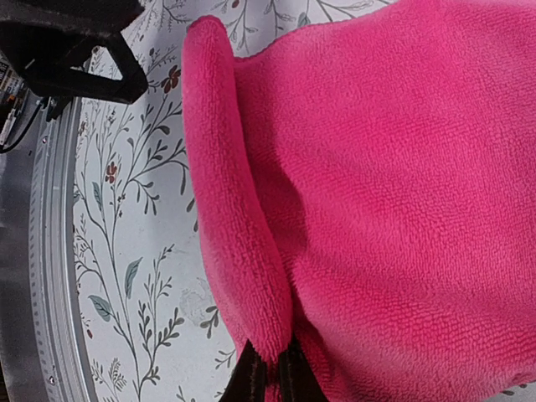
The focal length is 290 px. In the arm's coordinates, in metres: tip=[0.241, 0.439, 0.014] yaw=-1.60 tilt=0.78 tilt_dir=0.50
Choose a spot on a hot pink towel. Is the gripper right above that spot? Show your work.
Hot pink towel: pixel (362, 152)
Where the gripper would land: (273, 344)
Offset right in the image: about 0.036 m
Offset up in the image: about 0.065 m
Image right, in the arm's axes = (cos(yaw), sin(yaw)) = (cos(-1.60), sin(-1.60)) = (-0.029, -1.000)
Image up, in the arm's axes = (-sin(yaw), cos(yaw)) = (1.000, -0.029)
Move = offset right * image right + offset up * image up = 0.036 * (-0.029, -1.000) + 0.065 * (1.000, -0.029) = (0.064, -0.038) m
New position = tip + move = (0.241, 0.439) + (0.064, -0.038) = (0.305, 0.401) m
Length of the move = sqrt(0.064^2 + (-0.038)^2) = 0.074 m
Lined up (within 0.02 m)? 0.074 >= 0.02, so no
